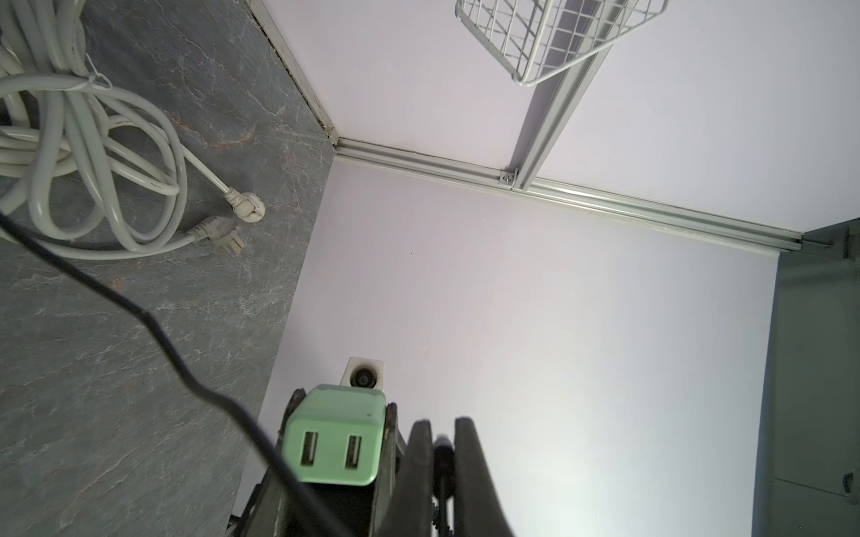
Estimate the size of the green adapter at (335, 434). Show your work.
Physical size: about 3.9 cm
Opposite edges: (285, 429), (381, 440)
Size in the image = sqrt((381 - 285)^2 + (440 - 429)^2) = 97 px
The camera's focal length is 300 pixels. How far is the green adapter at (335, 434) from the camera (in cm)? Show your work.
Depth = focal length * physical size / size in the image = 300 * 3.9 / 97 = 12.1 cm
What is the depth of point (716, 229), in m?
0.602
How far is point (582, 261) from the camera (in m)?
0.633
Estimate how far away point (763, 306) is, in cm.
60.7
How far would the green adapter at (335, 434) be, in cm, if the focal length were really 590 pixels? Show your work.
Depth = focal length * physical size / size in the image = 590 * 3.9 / 97 = 23.7 cm
